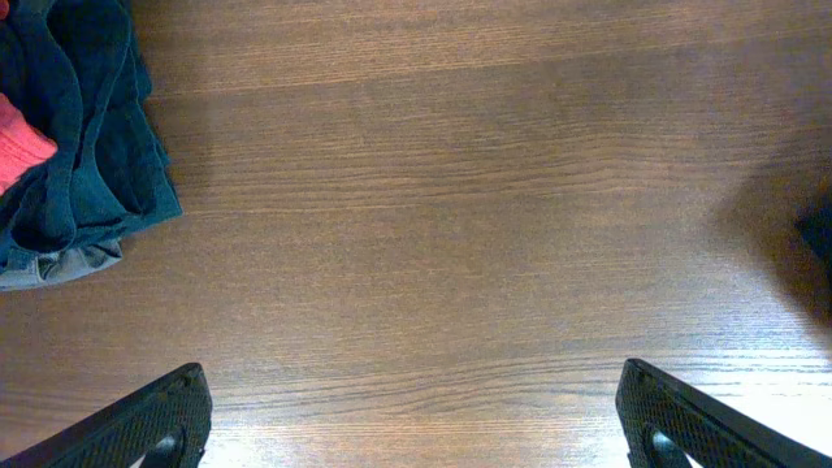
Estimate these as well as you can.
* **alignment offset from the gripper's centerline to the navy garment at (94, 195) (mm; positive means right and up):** (-227, -33)
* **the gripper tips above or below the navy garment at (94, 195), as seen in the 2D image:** below
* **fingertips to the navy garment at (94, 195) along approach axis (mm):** 206
